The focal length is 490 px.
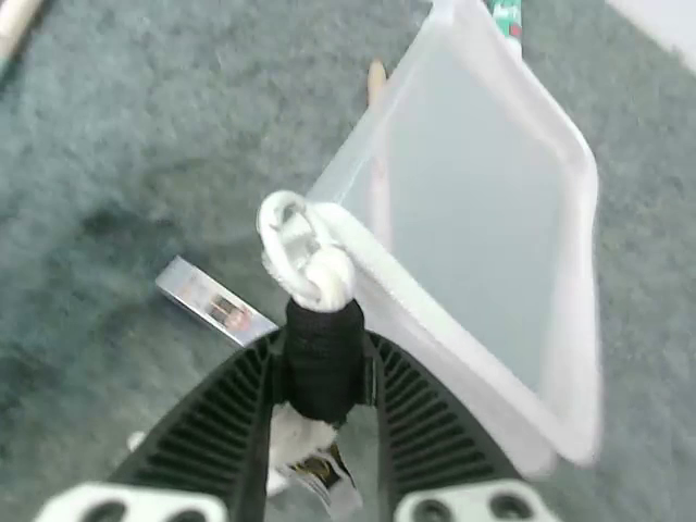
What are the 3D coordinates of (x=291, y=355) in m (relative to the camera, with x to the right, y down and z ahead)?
(-0.016, 0.023, 0.121)

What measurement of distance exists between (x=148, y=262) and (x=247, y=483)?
0.166 metres

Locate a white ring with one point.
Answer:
(291, 234)

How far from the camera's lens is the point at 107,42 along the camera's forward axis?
10.18 inches

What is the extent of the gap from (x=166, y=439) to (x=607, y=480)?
0.740 ft

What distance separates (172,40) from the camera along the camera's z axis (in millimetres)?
267

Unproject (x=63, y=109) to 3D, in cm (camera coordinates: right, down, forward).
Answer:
(-14.5, -7.5, 24.2)

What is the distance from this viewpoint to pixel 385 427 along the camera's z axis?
9.8 centimetres

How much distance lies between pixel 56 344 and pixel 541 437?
221 millimetres

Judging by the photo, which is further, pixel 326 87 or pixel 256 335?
pixel 326 87

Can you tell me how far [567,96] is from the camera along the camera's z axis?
31.2cm

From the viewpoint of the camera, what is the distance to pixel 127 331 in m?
0.215

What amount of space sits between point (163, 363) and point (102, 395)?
2.6 cm

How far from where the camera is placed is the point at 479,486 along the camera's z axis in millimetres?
78

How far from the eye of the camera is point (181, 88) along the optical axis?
0.848 ft

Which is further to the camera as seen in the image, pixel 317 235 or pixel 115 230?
pixel 115 230

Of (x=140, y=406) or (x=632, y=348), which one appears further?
(x=632, y=348)

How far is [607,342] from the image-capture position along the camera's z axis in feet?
0.855
